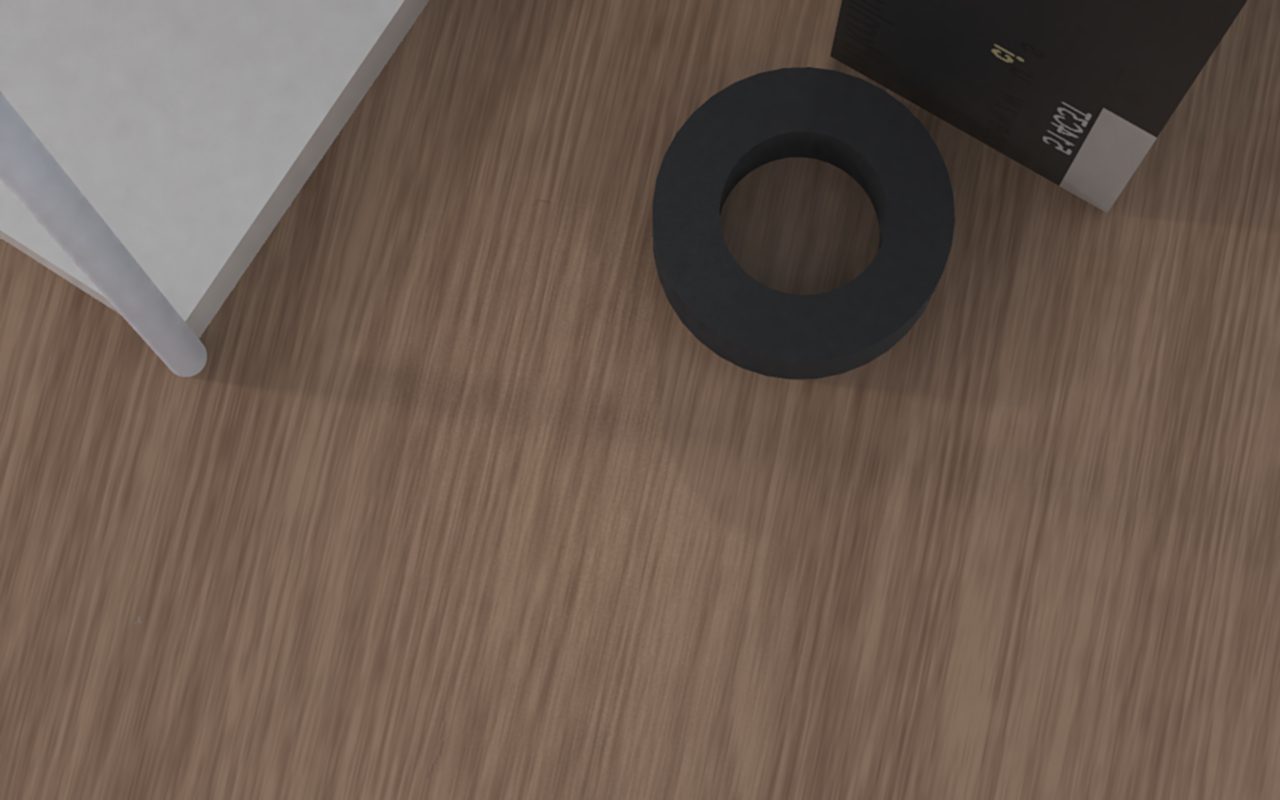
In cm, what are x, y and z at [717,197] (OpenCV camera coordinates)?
(1.5, -3.9, 53.7)

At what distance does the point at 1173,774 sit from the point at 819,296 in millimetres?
113

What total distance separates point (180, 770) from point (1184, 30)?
234 millimetres

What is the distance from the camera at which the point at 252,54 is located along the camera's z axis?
545mm

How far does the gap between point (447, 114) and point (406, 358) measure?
0.050 meters

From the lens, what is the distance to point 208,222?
1.770ft

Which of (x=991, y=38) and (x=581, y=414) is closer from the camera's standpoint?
(x=991, y=38)

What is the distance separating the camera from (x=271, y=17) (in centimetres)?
54.7

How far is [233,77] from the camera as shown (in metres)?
0.545

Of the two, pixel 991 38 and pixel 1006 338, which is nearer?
pixel 991 38

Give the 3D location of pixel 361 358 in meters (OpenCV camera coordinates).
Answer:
(-0.054, -0.008, 0.552)

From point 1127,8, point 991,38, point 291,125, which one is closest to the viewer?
point 1127,8

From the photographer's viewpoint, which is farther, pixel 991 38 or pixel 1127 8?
pixel 991 38

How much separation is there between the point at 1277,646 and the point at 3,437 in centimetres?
24.9

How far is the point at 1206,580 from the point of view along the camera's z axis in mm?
543

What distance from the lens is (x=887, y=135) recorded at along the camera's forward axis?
539 mm

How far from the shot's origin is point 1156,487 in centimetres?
54.6

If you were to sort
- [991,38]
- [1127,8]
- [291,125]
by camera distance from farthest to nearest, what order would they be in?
1. [291,125]
2. [991,38]
3. [1127,8]

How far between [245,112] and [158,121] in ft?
0.055

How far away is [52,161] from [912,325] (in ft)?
0.646

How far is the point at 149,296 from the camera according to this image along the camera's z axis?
0.490 meters

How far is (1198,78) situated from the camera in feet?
1.840

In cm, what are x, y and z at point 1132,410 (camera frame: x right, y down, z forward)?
(9.6, 0.2, 54.9)
